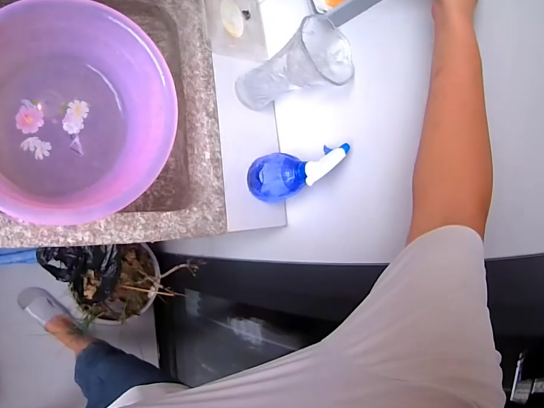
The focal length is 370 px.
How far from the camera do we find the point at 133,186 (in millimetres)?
559

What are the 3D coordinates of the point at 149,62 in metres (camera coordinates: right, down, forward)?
(-0.203, -0.243, 0.573)

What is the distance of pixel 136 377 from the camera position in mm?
583

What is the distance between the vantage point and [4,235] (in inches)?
16.80

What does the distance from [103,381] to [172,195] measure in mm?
423

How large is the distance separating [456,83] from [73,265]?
0.773 m

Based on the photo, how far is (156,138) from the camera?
0.591 meters

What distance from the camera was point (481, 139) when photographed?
0.352m

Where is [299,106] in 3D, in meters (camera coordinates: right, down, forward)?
(0.058, -0.186, 0.701)

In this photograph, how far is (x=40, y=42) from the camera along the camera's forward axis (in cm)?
54.7

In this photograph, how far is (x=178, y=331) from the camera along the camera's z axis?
1.319 m

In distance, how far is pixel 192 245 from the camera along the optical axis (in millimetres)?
1087

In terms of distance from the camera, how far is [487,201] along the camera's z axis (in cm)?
35.8

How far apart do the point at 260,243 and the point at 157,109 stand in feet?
1.224

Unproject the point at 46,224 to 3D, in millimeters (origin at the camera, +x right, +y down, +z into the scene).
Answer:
(-319, 38, 459)
